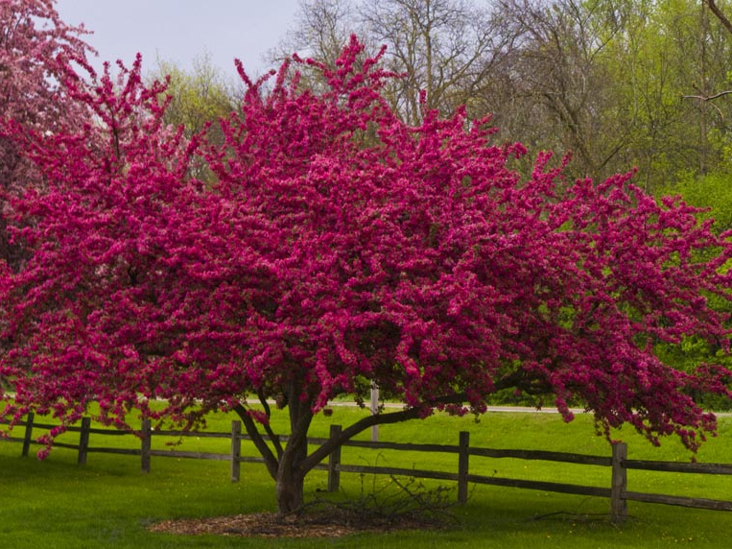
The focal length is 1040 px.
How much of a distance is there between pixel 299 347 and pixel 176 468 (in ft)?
47.8

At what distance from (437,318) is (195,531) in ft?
17.2

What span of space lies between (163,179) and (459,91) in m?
28.8

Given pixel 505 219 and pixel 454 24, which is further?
pixel 454 24

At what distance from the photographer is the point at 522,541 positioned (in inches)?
562

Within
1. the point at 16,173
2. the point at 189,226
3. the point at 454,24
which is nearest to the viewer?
the point at 189,226

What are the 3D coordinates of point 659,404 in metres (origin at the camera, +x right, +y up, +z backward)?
(4.27, -1.89, -15.10)

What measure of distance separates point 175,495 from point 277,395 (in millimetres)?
3556

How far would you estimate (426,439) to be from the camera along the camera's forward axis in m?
33.6

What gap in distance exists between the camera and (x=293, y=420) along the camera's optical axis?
16.6 metres

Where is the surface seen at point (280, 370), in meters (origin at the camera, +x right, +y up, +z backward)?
(-1.10, -1.24, -13.42)

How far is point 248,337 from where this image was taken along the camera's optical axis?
502 inches

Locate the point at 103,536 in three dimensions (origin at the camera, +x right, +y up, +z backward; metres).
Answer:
(-3.70, -3.68, -14.64)

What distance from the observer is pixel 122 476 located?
78.4ft

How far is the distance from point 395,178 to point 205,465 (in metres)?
16.0

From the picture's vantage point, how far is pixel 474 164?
14119 millimetres

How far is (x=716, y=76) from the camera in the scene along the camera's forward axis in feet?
150

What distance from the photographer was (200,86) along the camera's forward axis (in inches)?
2316

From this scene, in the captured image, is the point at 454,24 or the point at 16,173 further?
the point at 454,24

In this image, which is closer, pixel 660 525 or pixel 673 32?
pixel 660 525

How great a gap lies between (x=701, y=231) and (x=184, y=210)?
305 inches

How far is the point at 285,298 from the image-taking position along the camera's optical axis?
1273 centimetres

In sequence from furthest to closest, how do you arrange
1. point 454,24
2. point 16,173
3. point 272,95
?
point 454,24
point 16,173
point 272,95
